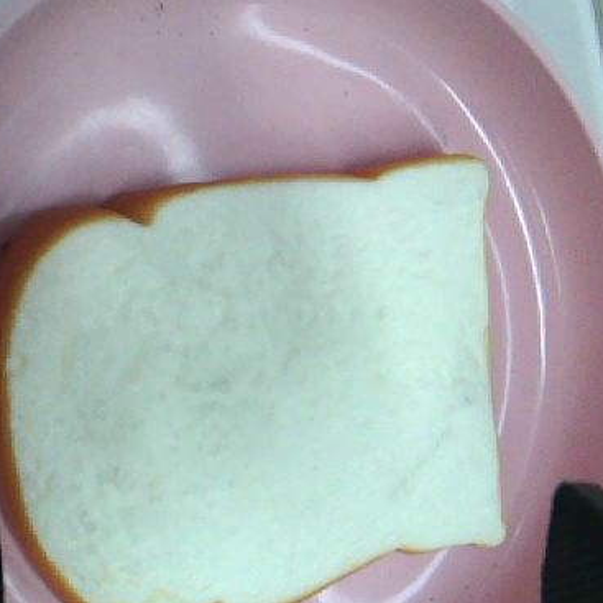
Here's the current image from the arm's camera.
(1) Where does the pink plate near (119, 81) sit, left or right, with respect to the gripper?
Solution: left
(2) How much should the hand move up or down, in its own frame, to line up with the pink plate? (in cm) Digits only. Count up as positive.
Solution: 6.1
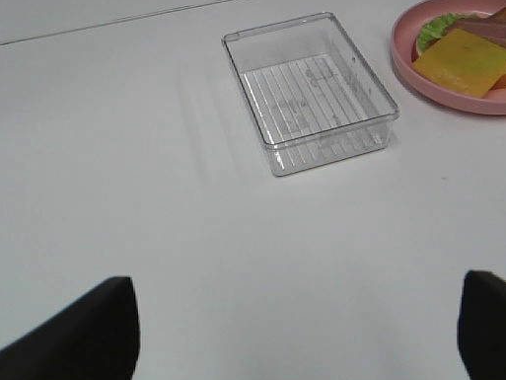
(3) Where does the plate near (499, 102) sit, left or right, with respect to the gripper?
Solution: right
